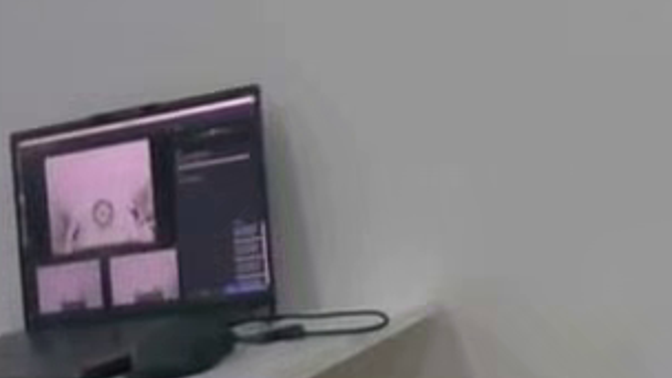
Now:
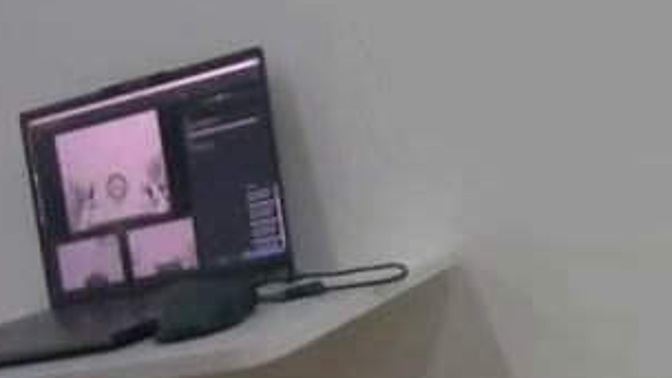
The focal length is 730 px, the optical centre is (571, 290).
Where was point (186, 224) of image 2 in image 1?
[170, 255]
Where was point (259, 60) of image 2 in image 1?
[255, 98]
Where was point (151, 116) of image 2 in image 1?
[143, 145]
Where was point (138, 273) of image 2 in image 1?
[117, 300]
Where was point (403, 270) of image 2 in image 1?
[383, 319]
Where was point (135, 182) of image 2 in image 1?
[122, 210]
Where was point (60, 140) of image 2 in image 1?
[50, 163]
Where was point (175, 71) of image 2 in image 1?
[170, 103]
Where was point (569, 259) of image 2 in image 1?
[551, 313]
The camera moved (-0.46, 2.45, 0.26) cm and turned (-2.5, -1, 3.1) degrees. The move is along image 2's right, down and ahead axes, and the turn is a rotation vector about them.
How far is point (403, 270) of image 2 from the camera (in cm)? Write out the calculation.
Same point in image 1: (383, 319)
Lens distortion: small
Without the rotation = (383, 319) rotated by (2.5, 1, -3.1) degrees = (398, 297)
Shift in y = 297 - 270 = 27 px
Pixels from centre = 297 - 290 = 7 px
Depth = (focal length × move down - pixels from centre × move ahead) / shift = (730 × 2.45 - 7 × 0.26) / 27 = (1788.5 - 1.82) / 27 = 1786.68 / 27 = 66.2 cm
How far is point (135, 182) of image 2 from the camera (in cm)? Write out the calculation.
Same point in image 1: (122, 210)
Lens distortion: small
Without the rotation = (122, 210) rotated by (2.5, 1, -3.1) degrees = (133, 203)
Shift in y = 203 - 182 = 21 px
Pixels from centre = 203 - 290 = -87 px
Depth = (focal length × move down - pixels from centre × move ahead) / shift = (730 × 2.45 - (-87) × 0.26) / 21 = (1788.5 - (-22.62)) / 21 = 1811.12 / 21 = 86.2 cm
